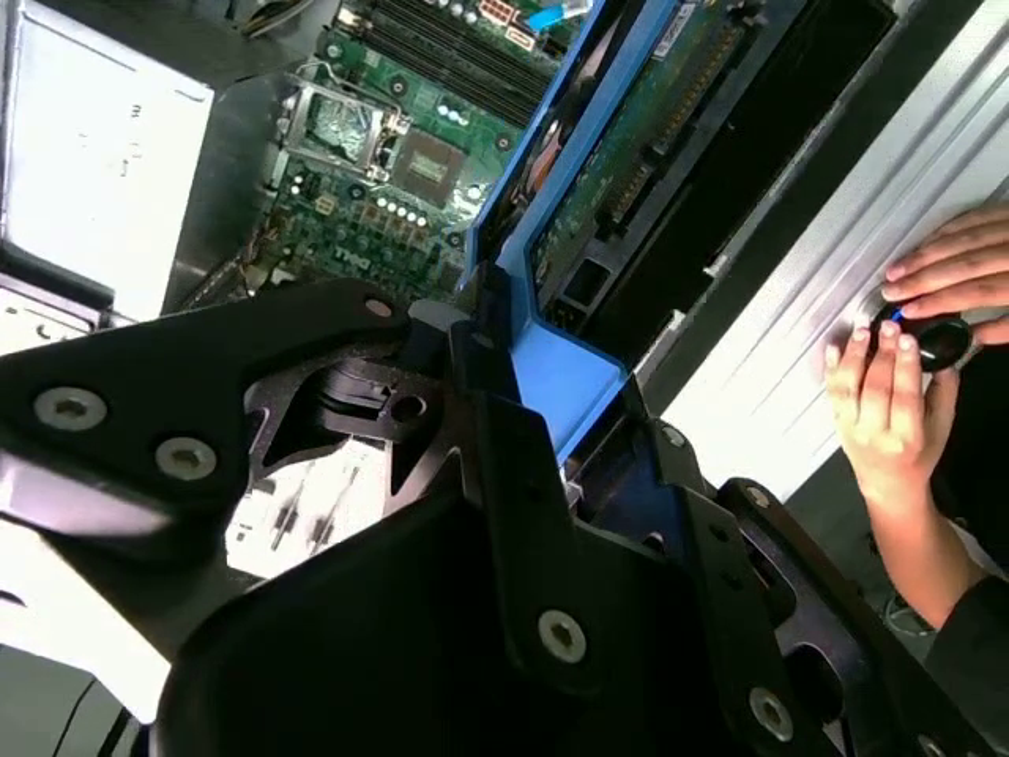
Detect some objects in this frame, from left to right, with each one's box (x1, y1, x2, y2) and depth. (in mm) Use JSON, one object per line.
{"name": "silver metal box", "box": [0, 0, 292, 320], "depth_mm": 274}
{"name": "green computer motherboard", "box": [252, 0, 574, 301], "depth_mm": 401}
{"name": "black ram slot", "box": [361, 0, 549, 128], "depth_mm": 374}

